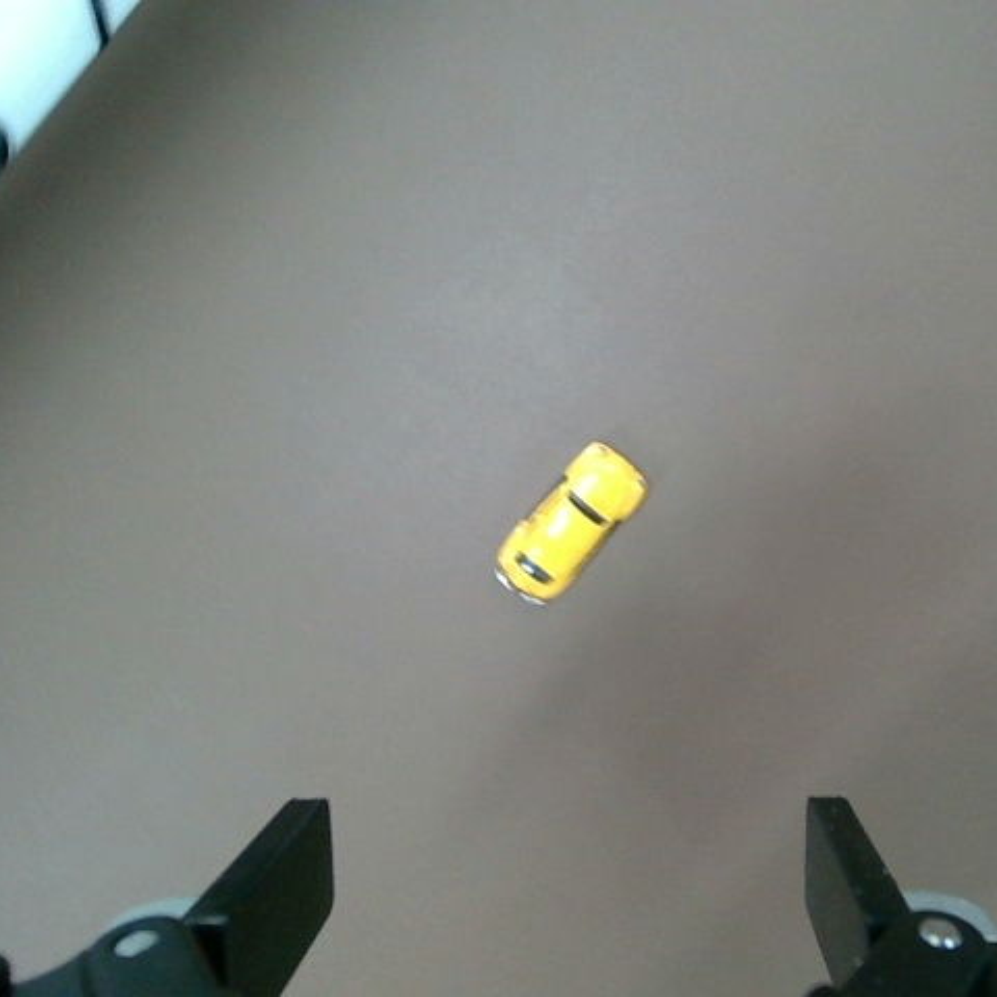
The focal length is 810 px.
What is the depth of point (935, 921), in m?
0.105
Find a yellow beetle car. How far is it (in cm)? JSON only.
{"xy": [599, 493], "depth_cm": 49.3}
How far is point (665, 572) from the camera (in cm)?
52.3
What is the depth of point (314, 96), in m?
0.481
